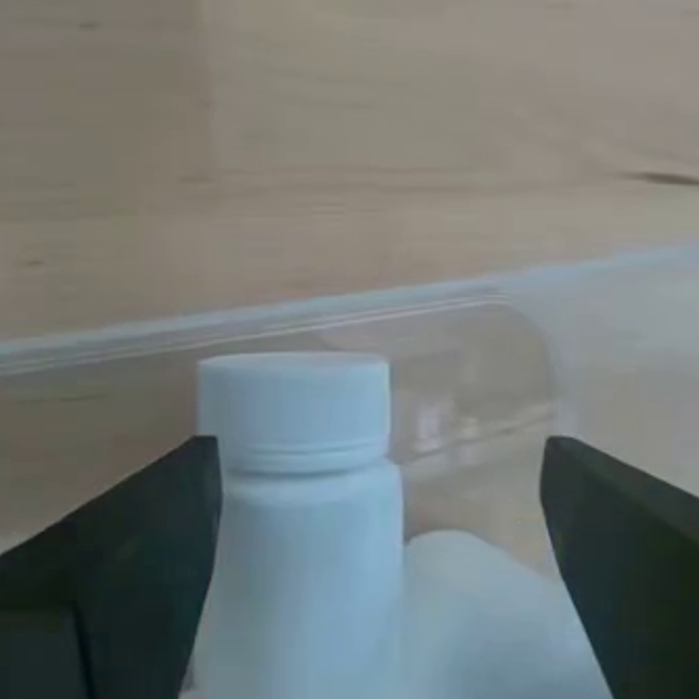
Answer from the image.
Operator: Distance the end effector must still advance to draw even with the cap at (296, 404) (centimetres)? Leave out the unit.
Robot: 0.9
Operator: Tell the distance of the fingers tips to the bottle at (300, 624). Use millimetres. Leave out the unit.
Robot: 29
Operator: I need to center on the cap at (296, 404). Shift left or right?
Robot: left
